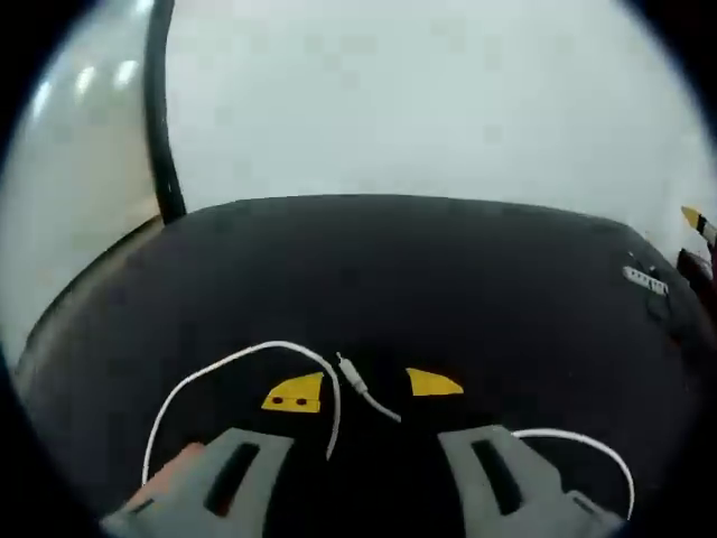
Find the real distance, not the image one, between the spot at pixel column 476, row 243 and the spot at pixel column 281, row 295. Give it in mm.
210 mm
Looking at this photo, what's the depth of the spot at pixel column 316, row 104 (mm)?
328 mm
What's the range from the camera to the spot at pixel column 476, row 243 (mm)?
246 mm
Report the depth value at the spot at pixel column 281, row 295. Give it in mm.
186 mm
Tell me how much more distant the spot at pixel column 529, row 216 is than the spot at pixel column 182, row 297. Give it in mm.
135 mm
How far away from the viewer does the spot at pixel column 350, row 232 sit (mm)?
281 mm
